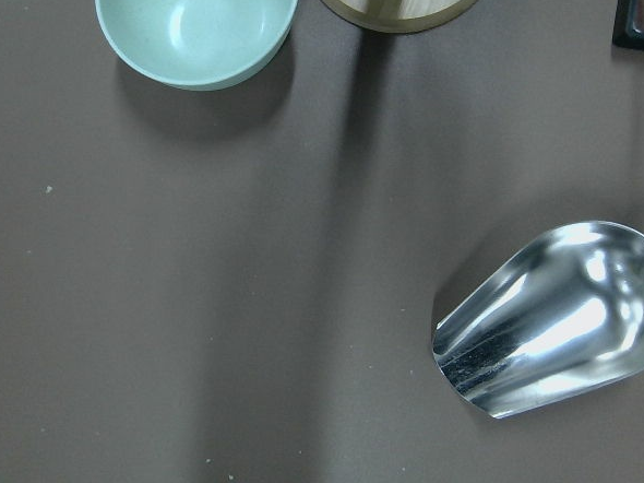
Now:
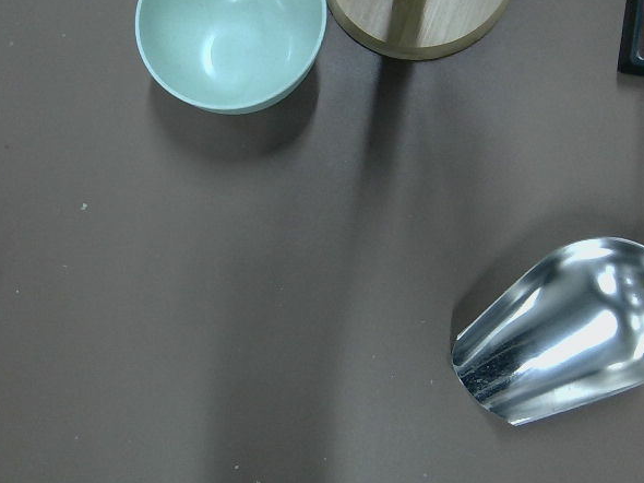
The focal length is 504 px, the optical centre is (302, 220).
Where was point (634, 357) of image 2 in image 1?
[624, 347]
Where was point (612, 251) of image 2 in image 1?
[602, 236]
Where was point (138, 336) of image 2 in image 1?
[105, 325]
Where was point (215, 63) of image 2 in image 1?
[185, 37]
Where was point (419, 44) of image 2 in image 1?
[401, 15]
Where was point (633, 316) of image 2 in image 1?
[623, 304]
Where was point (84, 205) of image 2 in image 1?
[49, 188]
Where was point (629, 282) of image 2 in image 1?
[619, 268]
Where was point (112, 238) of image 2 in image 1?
[78, 223]
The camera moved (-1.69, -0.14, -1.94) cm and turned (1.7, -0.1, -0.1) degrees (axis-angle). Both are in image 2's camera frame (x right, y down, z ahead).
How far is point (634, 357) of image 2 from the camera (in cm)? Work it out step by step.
In image 1: (624, 347)
Lens distortion: small
Corrected for the turn = (624, 347) rotated by (-1.7, 0.1, 0.1) degrees = (628, 364)
Disparity in y = 364 − 357 = 7 px, too small to triangulate
Depth ≈ 32.4 cm
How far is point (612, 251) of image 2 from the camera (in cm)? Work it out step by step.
In image 1: (602, 236)
Lens distortion: small
Corrected for the turn = (602, 236) rotated by (-1.7, 0.1, 0.1) degrees = (604, 252)
Disparity in x = 604 − 612 = -8 px, too small to triangulate
Depth ≈ 32.5 cm
